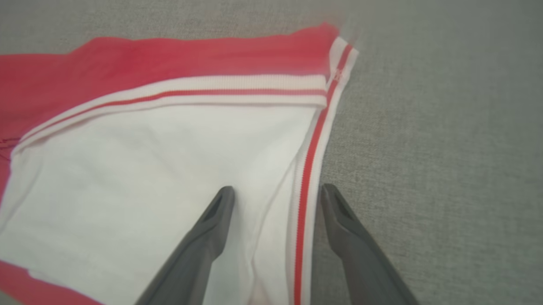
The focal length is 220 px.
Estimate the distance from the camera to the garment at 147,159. 4.5 inches.
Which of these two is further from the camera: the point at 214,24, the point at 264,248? The point at 214,24.
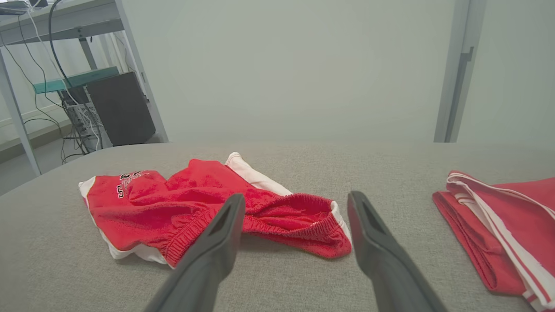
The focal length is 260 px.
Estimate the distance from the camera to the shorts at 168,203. 10.3 inches.
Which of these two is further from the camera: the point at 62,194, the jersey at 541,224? The point at 62,194.
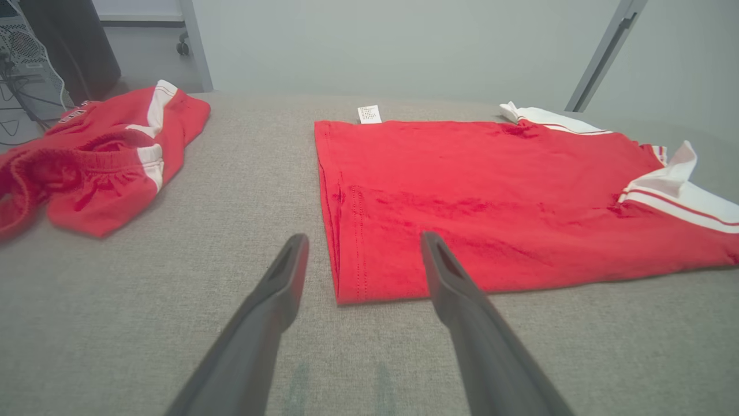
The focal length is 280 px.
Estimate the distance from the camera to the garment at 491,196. 10.3 inches.
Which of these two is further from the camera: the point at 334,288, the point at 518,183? The point at 518,183.
